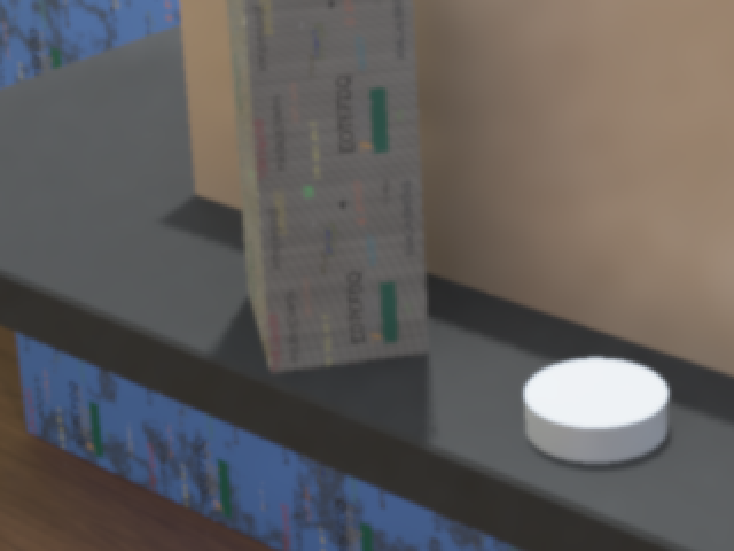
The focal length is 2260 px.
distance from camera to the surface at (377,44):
865 mm
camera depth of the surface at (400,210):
896 mm
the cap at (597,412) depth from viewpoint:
842 mm
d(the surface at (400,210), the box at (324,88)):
61 mm
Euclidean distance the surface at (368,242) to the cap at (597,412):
121 mm
